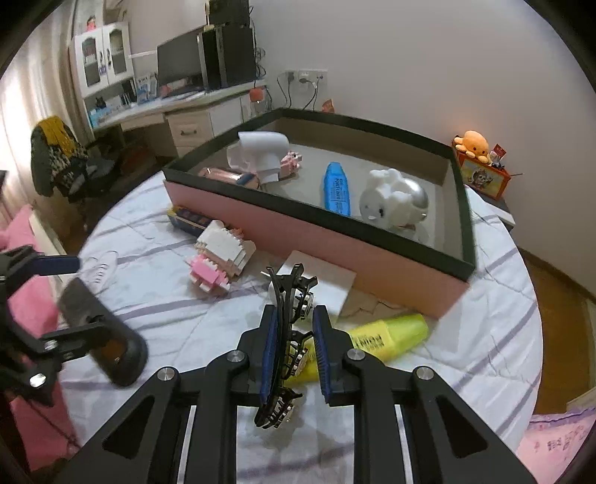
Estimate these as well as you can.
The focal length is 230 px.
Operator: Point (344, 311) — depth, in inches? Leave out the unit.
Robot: 6.2
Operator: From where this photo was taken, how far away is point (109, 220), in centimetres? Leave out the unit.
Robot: 23.5
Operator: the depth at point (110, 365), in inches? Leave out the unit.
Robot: 4.4
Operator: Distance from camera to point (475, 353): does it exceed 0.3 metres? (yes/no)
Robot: no
